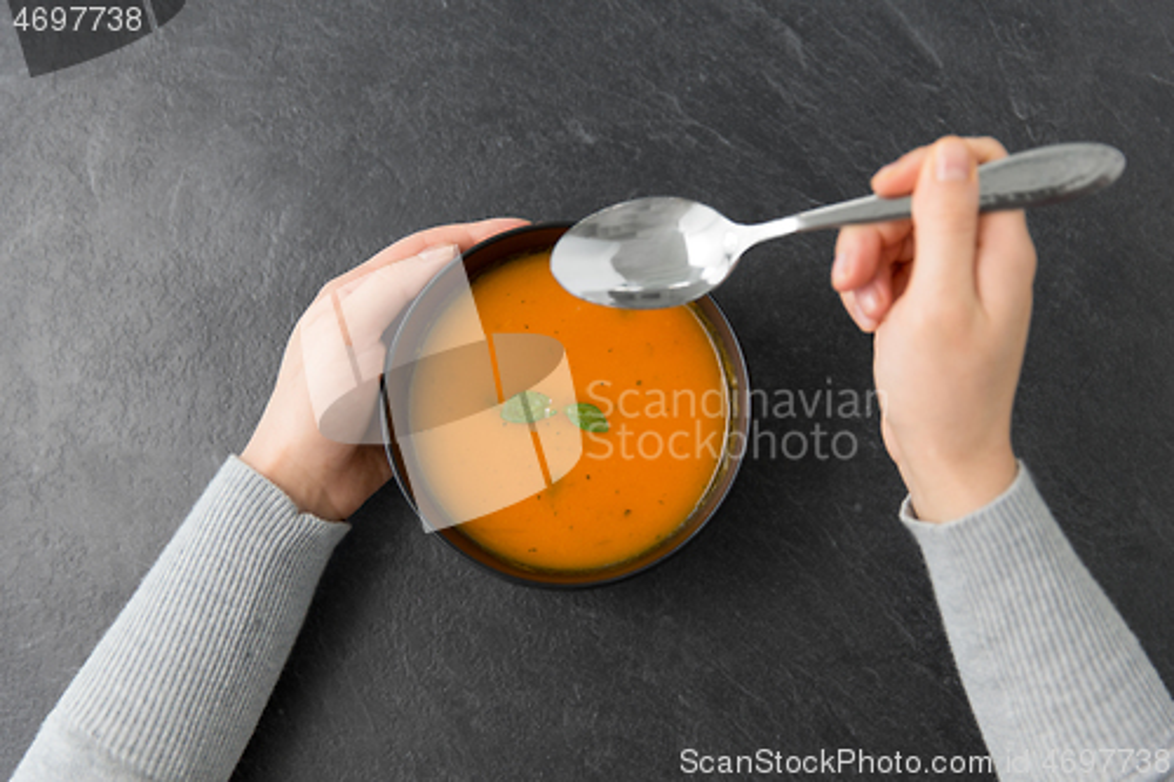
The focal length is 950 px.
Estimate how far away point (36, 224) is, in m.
0.425
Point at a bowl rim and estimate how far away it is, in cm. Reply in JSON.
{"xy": [567, 583], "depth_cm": 35.1}
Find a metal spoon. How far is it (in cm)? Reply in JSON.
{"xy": [714, 243], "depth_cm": 34.5}
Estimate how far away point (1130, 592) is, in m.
0.404
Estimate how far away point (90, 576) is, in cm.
41.0
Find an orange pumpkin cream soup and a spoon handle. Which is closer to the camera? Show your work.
Orange pumpkin cream soup: at (597, 414), depth ≈ 35.8 cm
Spoon handle: at (994, 186), depth ≈ 29.3 cm
Comparison: 29.3 < 35.8
Closer: spoon handle
